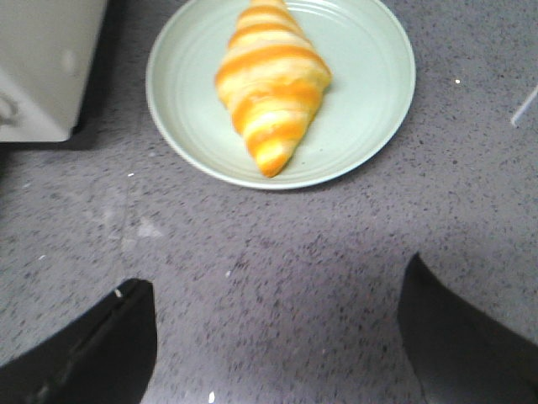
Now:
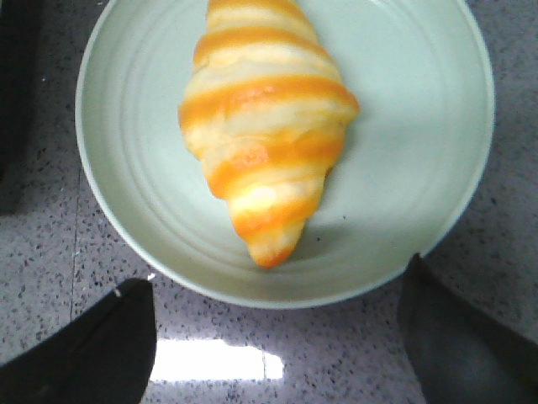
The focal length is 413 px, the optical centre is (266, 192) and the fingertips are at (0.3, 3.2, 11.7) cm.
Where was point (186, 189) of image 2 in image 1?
[214, 131]
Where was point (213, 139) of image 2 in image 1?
[238, 85]
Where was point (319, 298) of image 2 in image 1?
[304, 182]
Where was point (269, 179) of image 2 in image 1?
[273, 107]
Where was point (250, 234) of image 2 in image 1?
[259, 146]
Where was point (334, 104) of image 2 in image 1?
[315, 64]
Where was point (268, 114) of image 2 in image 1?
[274, 66]
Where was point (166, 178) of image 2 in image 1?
[202, 124]
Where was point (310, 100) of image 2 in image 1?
[299, 59]
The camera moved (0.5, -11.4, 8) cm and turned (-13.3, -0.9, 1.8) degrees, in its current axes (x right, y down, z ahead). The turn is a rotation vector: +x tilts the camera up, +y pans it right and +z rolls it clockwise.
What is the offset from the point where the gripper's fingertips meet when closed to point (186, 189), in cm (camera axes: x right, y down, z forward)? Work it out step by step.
In image 1: (214, 131)
Lens distortion: small
Without the rotation = (214, 131) rotated by (13.3, 0.9, -1.8) degrees = (214, 30)
Disparity in y = 30 − 189 = -159 px
Pixels from centre = 30 − 192 = -162 px
Depth = (focal length × move down − pixels from centre × move ahead) / disparity = (413 × (-11.4) − (-162) × 8) / (-159) = (-4708.2 − (-1296)) / (-159) = -3412.2 / (-159) = 21.5 cm
Right of the camera = (x − centre x) × depth / focal length = (186 − 266) × 21.5 / 413 = -4.2 cm
Down from the camera = (y − centre y) × depth / focal length = (189 − 192) × 21.5 / 413 = -0.2 cm
Offset = (right, down, depth) − fingertips = (-4.2, -0.2, 21.5) − (0.3, 3.2, 11.7) = (-4.5, -3.4, 9.8) cm
Between the fingers? no
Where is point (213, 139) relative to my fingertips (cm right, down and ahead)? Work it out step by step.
In image 1: (238, 85)
Lens distortion: small
Without the rotation = (238, 85) rotated by (13.3, 0.9, -1.8) degrees = (237, -25)
Disparity in y = -25 − 139 = -164 px
Pixels from centre = -25 − 192 = -217 px
Depth = (focal length × move down − pixels from centre × move ahead) / disparity = (413 × (-11.4) − (-217) × 8) / (-164) = (-4708.2 − (-1736)) / (-164) = -2972.2 / (-164) = 18.1 cm
Right of the camera = (x − centre x) × depth / focal length = (213 − 266) × 18.1 / 413 = -2.3 cm
Down from the camera = (y − centre y) × depth / focal length = (139 − 192) × 18.1 / 413 = -2.3 cm
Offset = (right, down, depth) − fingertips = (-2.3, -2.3, 18.1) − (0.3, 3.2, 11.7) = (-2.6, -5.5, 6.4) cm
Between the fingers? no
